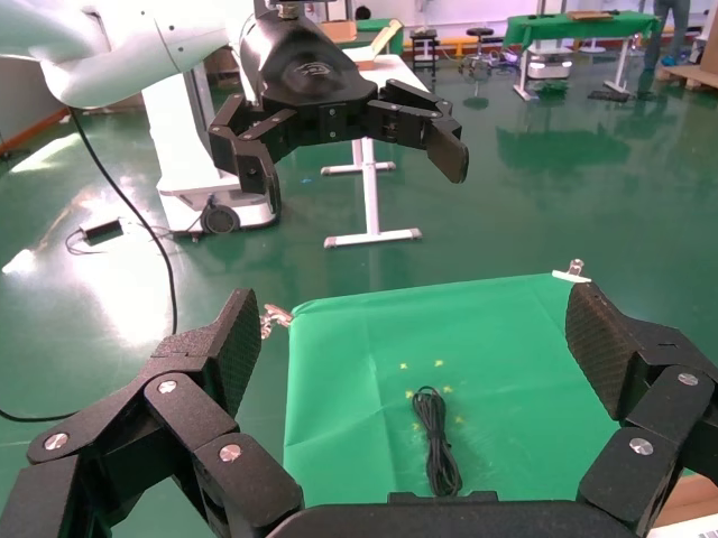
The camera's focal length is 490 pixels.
Q1. What's the depth of the spot at (384,513) in this frame? A rough figure will do. Reply in plain English.
A1. The estimated depth of the spot at (384,513) from the camera is 7cm.

Q2. How do the spot at (472,475) and the spot at (463,319) compare, which is closer to the camera? Reply in plain English.
A2. Between the spot at (472,475) and the spot at (463,319), the one more in the foreground is the spot at (472,475).

Q3. how much deeper in the frame is the spot at (687,370) than the spot at (263,489)
A rough figure will do. Reply in plain English.
A3. The distance from the camera to the spot at (687,370) minus the distance to the spot at (263,489) comes out to 2cm.

Q4. Depth of the spot at (91,488) from the viewer? A rough figure will do. Reply in plain English.
A4. The spot at (91,488) sits 9cm from the camera.

Q5. what is distance of the spot at (524,313) to the camera
A rough figure will do. Reply in plain English.
A5. The distance from the camera to the spot at (524,313) is 88cm.

Q6. Give an estimate of the distance between the spot at (472,475) and the spot at (384,513). A rough figure will do. Reply in plain English.
A6. The segment joining the spot at (472,475) and the spot at (384,513) has a length of 61cm.

